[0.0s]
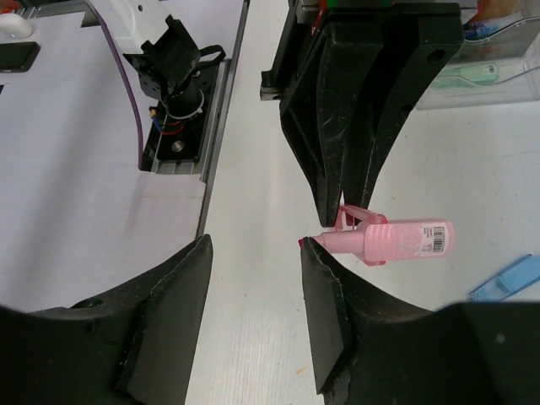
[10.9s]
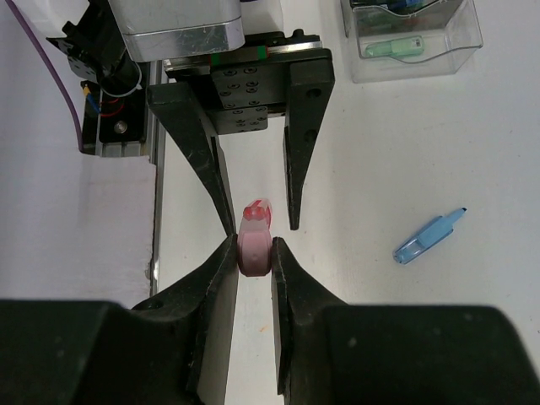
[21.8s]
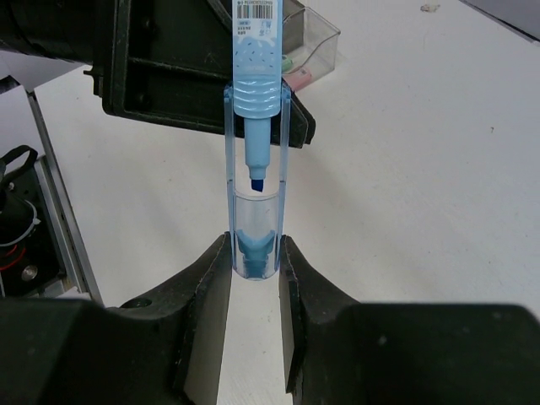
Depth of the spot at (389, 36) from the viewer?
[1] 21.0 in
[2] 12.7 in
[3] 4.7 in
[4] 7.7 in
[1]
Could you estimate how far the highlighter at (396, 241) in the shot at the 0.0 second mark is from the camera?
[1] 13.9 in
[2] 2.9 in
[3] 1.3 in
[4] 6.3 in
[4]
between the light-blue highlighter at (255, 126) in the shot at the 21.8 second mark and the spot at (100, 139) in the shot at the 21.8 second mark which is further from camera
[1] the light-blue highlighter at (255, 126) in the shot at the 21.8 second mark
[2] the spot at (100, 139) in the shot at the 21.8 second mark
[2]
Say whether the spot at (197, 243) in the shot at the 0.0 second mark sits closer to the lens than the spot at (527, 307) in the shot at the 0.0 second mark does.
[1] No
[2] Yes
[1]
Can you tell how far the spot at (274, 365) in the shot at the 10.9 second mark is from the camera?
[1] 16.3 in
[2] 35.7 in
[1]
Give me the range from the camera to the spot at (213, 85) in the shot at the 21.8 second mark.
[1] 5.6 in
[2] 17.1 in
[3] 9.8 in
[1]
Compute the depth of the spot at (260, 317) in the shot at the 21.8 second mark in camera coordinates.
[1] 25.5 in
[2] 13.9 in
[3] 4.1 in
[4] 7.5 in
[2]
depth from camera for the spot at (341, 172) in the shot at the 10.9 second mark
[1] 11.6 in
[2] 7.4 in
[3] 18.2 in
[3]
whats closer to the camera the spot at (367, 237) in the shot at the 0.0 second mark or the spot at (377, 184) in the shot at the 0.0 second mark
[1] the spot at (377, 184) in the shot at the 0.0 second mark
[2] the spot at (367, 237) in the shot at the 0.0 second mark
[2]
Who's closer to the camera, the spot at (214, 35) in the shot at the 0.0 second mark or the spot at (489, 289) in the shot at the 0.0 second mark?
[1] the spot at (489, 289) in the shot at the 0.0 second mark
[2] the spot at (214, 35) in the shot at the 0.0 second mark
[1]
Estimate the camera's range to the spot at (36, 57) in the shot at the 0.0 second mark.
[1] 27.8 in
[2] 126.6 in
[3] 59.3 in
[1]
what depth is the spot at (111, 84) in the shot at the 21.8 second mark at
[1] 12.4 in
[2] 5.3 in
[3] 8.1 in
[2]
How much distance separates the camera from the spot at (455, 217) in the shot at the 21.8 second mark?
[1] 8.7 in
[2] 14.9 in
[2]
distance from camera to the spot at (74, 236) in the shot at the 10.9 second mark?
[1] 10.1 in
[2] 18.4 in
[2]
